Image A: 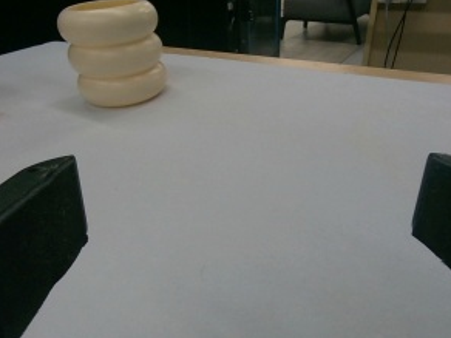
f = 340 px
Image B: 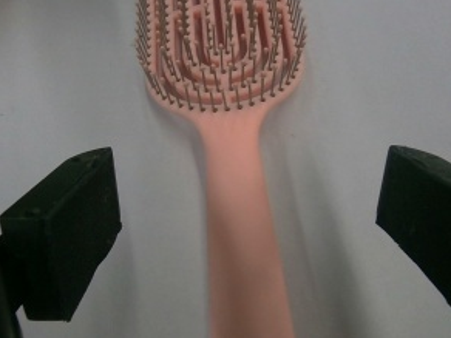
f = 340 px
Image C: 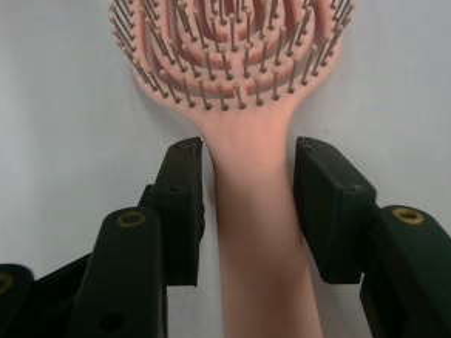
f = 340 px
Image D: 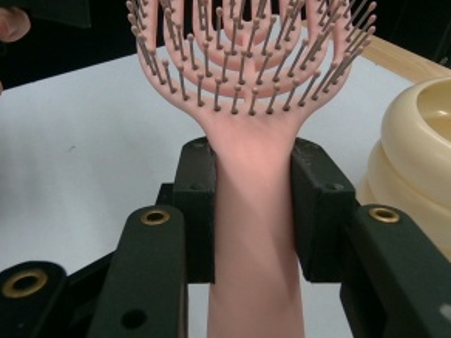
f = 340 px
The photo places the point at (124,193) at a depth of 28.0 cm.
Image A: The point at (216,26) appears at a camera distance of 157.5 cm.
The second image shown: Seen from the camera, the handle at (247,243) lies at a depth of 9.7 cm.
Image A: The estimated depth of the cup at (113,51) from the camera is 33.9 cm.
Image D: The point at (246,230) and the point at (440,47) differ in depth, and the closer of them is the point at (246,230).
